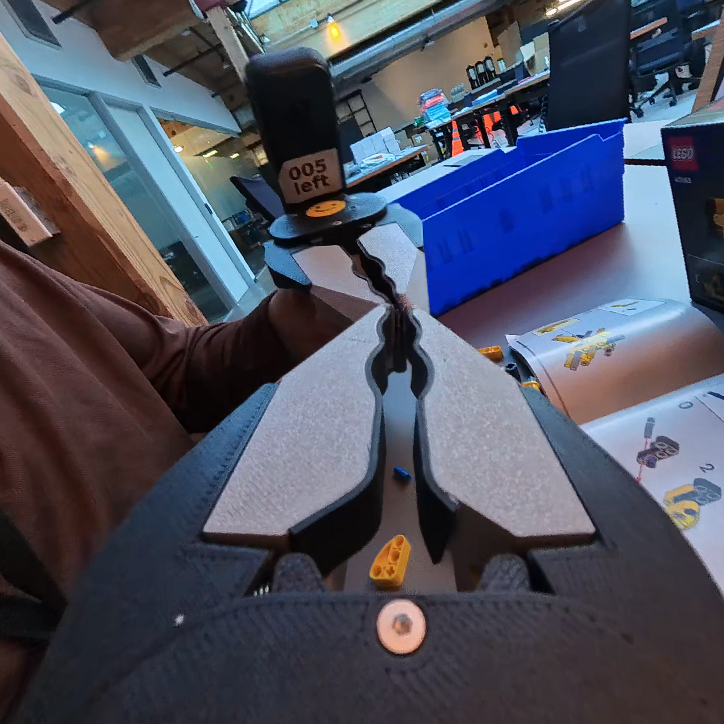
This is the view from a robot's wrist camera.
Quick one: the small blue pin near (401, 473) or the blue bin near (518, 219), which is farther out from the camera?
blue bin

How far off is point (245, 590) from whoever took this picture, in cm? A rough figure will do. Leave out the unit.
6

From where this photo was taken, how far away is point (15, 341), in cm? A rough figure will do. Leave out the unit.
30

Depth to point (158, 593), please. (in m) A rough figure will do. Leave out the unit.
0.06

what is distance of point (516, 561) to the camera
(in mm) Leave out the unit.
59

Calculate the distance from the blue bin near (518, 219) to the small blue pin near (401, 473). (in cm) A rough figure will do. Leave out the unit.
29

